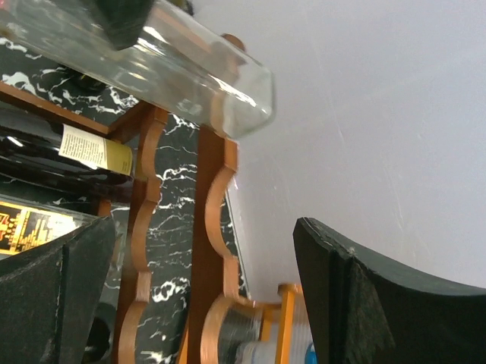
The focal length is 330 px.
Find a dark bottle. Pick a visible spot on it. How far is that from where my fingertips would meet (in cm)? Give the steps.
Where the fingertips would meet: at (204, 224), depth ~ 14.9 cm
Dark bottle: at (35, 149), depth ~ 33.8 cm
Ahead = object depth - fingertip depth = 33.8 - 14.9 = 18.9 cm
Right of the fingertips ~ -18.6 cm
Down from the fingertips ~ -5.5 cm
Total distance = sqrt(ahead**2 + right**2 + down**2) = sqrt(18.9**2 + (-18.6)**2 + (-5.5)**2) = 27.1 cm
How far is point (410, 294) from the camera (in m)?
0.061
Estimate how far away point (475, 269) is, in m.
0.421
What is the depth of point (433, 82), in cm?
44.8
